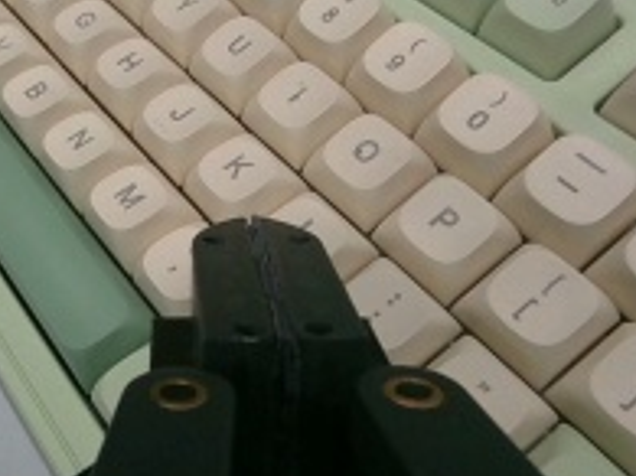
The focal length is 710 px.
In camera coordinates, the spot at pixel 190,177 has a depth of 13.4 centimeters.
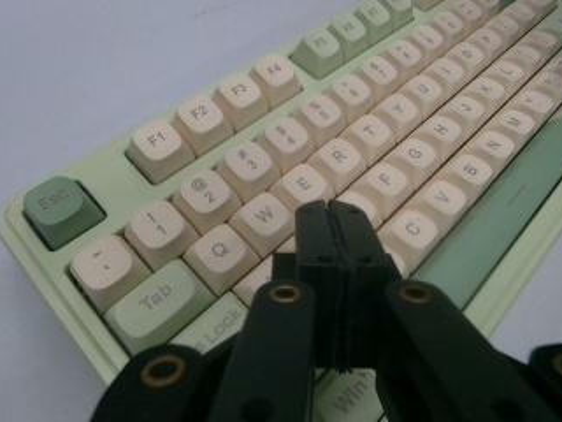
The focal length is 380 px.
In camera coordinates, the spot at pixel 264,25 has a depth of 24.0 centimeters.
